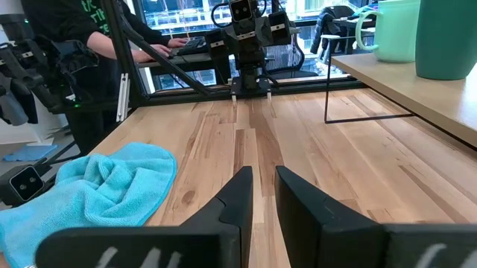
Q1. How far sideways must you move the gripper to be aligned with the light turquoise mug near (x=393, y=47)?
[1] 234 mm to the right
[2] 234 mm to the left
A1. 1

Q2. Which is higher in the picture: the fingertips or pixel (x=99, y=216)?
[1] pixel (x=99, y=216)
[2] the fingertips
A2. 2

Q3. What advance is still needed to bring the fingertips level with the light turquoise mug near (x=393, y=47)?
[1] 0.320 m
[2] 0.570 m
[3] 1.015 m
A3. 1

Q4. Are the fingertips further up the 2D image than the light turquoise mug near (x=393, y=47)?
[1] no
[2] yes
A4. 1

